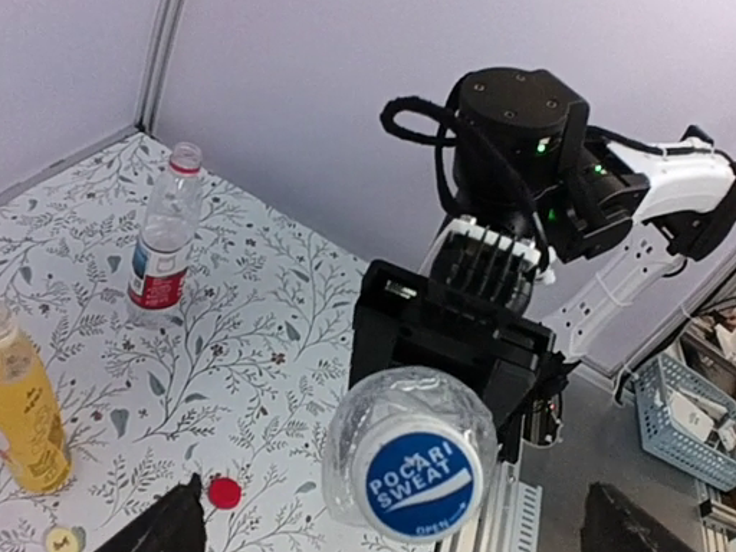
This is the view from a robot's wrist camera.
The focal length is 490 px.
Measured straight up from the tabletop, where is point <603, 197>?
about 38.9 cm
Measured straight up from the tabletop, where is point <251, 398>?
about 0.0 cm
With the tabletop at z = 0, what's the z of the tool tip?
about 37.8 cm
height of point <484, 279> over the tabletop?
about 38.5 cm
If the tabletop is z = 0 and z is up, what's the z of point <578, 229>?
about 36.7 cm
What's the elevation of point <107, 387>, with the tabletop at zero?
about 0.0 cm
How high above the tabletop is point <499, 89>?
about 41.9 cm
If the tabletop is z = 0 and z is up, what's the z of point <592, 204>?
about 38.3 cm
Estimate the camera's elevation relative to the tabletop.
about 46.8 cm
